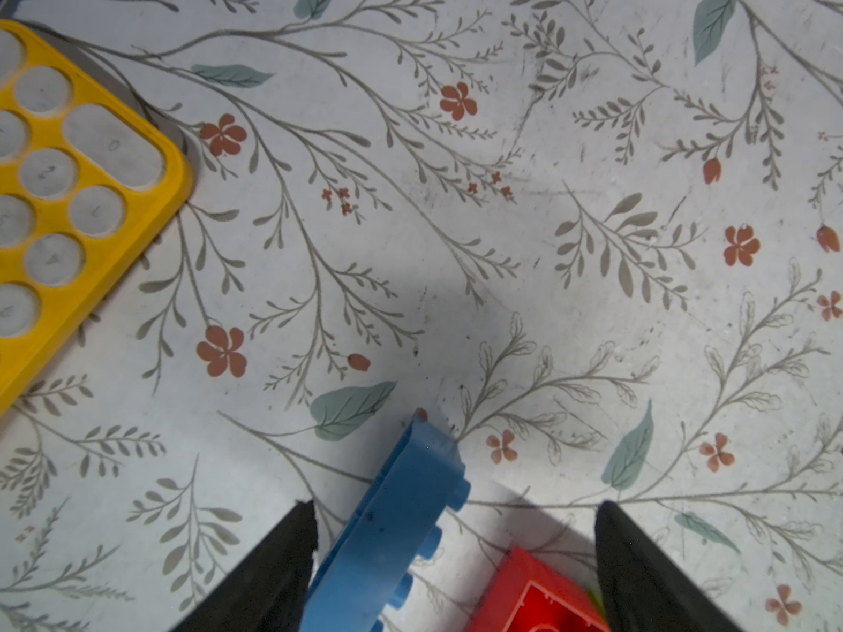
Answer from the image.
**Tell me which way, left or right, the TCP should go for the red lego. Answer in a sentence.**
I'm going with right.

**What's the vertical misalignment between the gripper heading and the red lego, seen in the wrist cam? (in millimeters) Tell me briefly.**
Looks like 47 mm down.

